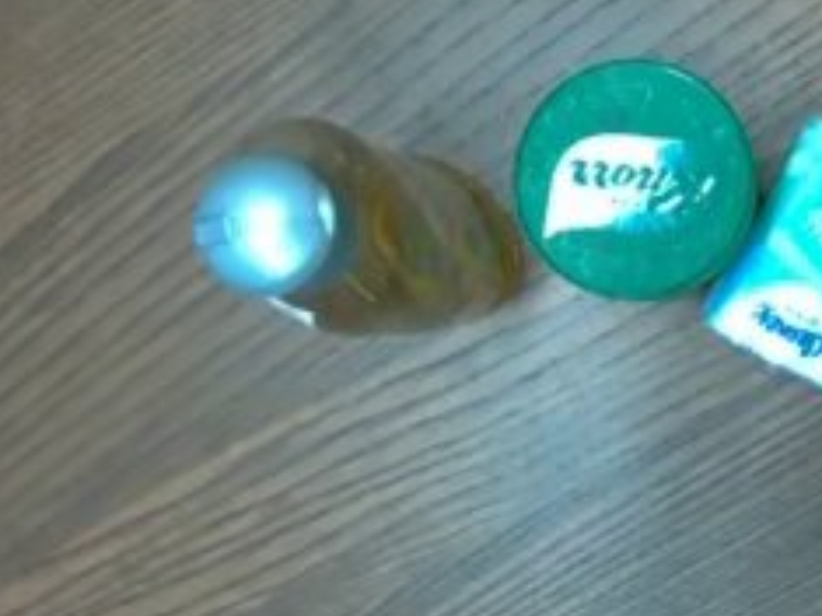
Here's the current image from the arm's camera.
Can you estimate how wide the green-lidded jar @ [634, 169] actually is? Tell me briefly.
Just about 6.3 cm.
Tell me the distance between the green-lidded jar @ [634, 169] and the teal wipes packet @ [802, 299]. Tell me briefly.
About 8.6 cm apart.
